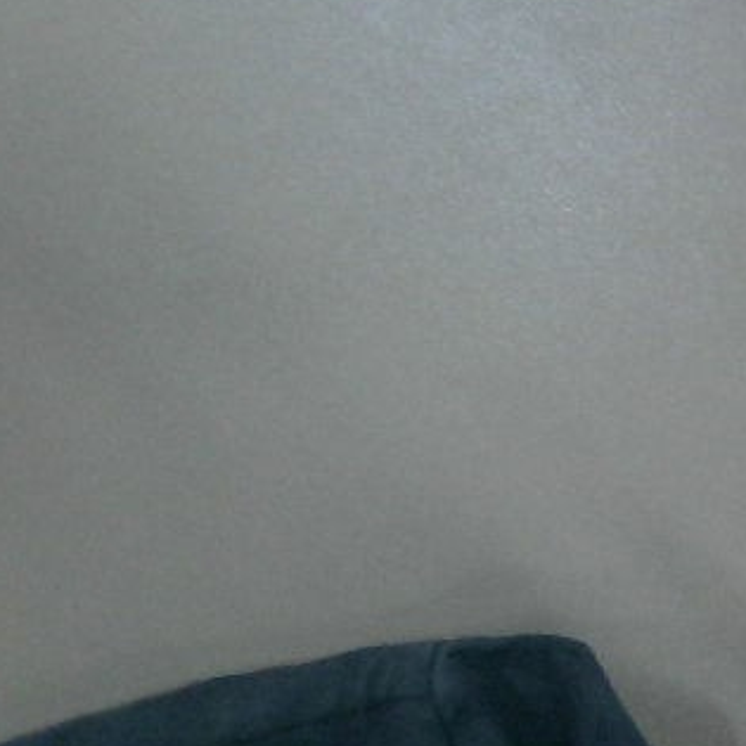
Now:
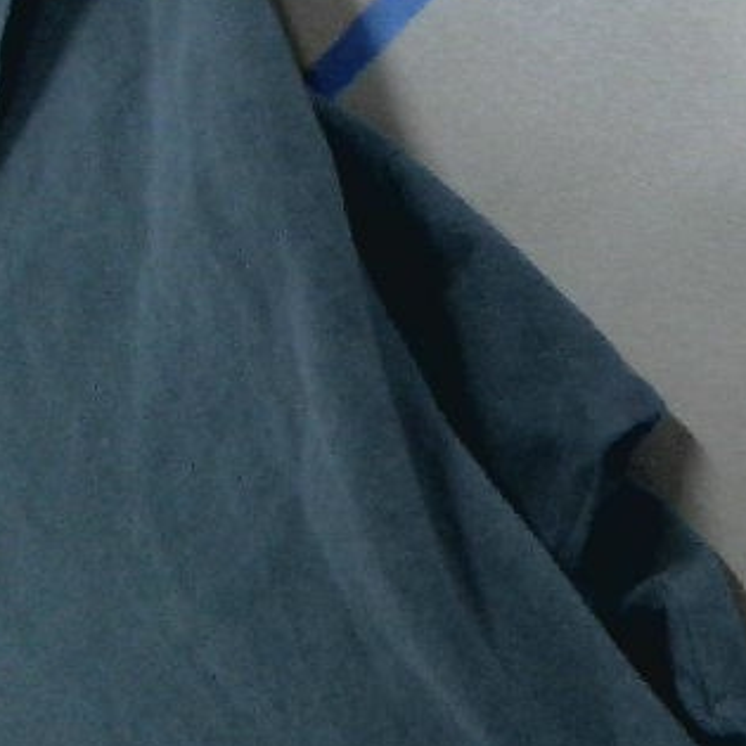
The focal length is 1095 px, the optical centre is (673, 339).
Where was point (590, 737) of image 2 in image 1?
out of view
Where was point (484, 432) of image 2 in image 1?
out of view
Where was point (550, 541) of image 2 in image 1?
out of view
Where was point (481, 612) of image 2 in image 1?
out of view
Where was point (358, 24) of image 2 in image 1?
out of view
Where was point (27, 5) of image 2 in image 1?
out of view
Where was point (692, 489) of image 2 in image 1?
out of view
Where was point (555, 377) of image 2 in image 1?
out of view
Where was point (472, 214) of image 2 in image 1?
out of view
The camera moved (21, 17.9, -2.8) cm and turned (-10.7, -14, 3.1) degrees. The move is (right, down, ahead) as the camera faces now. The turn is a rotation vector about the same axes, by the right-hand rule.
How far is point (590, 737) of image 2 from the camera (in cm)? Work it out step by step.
In image 1: out of view, so can't triangulate
Depth by eye ≈ 19.7 cm
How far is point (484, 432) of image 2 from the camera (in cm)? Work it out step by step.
In image 1: out of view, so can't triangulate
Depth by eye ≈ 21.4 cm
